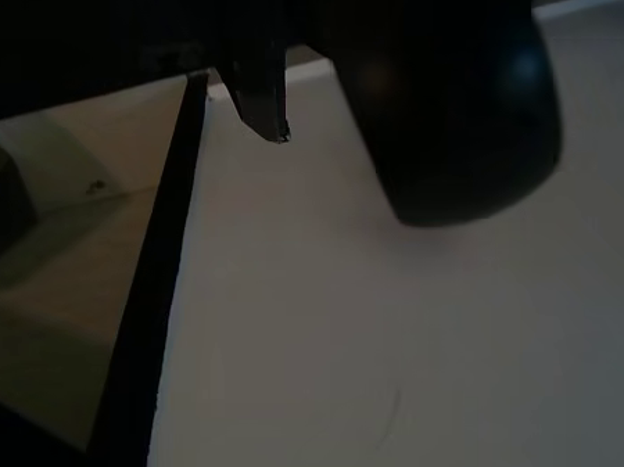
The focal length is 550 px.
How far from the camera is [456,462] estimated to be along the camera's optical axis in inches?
9.75

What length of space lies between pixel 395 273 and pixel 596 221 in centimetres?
13.3

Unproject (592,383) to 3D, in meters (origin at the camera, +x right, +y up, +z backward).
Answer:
(0.133, -0.071, -0.268)

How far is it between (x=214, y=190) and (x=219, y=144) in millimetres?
93

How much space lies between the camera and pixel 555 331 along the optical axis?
295 millimetres

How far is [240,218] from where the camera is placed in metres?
0.439

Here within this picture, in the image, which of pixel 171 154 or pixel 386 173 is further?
pixel 171 154

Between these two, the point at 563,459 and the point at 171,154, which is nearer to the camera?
the point at 563,459

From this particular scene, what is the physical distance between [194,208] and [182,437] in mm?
224

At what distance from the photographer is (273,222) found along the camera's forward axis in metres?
0.424

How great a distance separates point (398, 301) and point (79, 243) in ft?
2.224

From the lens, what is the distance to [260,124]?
9.7cm

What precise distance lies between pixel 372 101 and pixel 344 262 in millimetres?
289

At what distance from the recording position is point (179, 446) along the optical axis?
279 millimetres

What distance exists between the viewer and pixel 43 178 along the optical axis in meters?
0.800

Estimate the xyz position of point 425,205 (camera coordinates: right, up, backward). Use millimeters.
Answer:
(20, 5, -96)

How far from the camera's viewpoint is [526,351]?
28.8 cm

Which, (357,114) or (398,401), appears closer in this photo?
(357,114)

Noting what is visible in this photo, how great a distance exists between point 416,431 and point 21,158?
732 millimetres

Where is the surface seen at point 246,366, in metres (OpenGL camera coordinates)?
(-0.038, -0.075, -0.314)

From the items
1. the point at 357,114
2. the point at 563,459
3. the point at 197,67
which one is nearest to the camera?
the point at 357,114

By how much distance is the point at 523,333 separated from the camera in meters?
0.297

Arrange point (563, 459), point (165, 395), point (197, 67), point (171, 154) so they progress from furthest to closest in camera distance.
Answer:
point (197, 67), point (171, 154), point (165, 395), point (563, 459)
